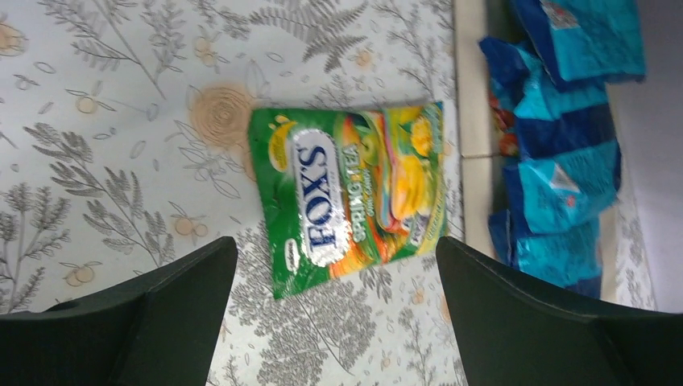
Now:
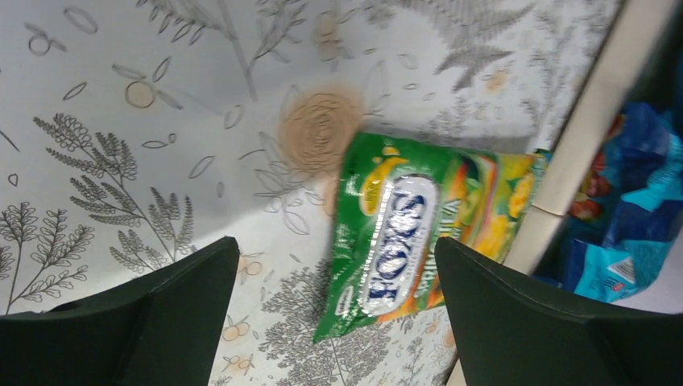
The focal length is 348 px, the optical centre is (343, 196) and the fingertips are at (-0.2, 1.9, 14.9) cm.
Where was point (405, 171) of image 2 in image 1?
[297, 130]
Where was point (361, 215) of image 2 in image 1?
[276, 173]
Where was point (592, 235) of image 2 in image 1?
[519, 160]
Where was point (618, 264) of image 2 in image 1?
[555, 178]
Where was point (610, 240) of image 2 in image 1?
[526, 153]
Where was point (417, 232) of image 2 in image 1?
[328, 177]
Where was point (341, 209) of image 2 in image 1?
[259, 172]
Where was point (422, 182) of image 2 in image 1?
[315, 136]
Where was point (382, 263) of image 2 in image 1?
[310, 210]
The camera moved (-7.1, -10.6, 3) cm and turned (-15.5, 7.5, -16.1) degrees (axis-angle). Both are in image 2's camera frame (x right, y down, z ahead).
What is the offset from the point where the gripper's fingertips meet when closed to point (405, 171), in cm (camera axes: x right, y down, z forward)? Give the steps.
Same point in image 1: (297, 130)
Lens distortion: small
Without the rotation = (297, 130) rotated by (15.5, -7.5, 16.1) degrees = (280, 4)
Parallax in y = 4 - 171 = -167 px
Pixels from centre = 4 - 196 = -192 px
Depth = (focal length · move down - pixels from centre · move ahead) / parallax = (348 · (-10.6) - (-192) · 3) / (-167) = (-3688.8 - (-576)) / (-167) = -3112.8 / (-167) = 18.6 cm
Right of the camera = (x - centre x) · depth / focal length = (405 - 343) · 18.6 / 348 = 3.3 cm
Down from the camera = (y - centre y) · depth / focal length = (171 - 196) · 18.6 / 348 = -1.3 cm
From the fingertips = (right, down, depth) - fingertips = (3.3, -1.3, 18.6) - (-0.2, 1.9, 14.9) = (3.5, -3.2, 3.7) cm
Would the fingertips close on that exact spot? no
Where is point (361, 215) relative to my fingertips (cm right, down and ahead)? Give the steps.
Same point in image 1: (276, 173)
Lens distortion: small
Without the rotation = (276, 173) rotated by (15.5, -7.5, 16.1) degrees = (246, 46)
Parallax in y = 46 - 215 = -169 px
Pixels from centre = 46 - 196 = -150 px
Depth = (focal length · move down - pixels from centre · move ahead) / parallax = (348 · (-10.6) - (-150) · 3) / (-169) = (-3688.8 - (-450)) / (-169) = -3238.8 / (-169) = 19.2 cm
Right of the camera = (x - centre x) · depth / focal length = (361 - 343) · 19.2 / 348 = 1.0 cm
Down from the camera = (y - centre y) · depth / focal length = (215 - 196) · 19.2 / 348 = 1.0 cm
From the fingertips = (right, down, depth) - fingertips = (1.0, 1.0, 19.2) - (-0.2, 1.9, 14.9) = (1.2, -0.9, 4.3) cm
Would the fingertips close on that exact spot? no
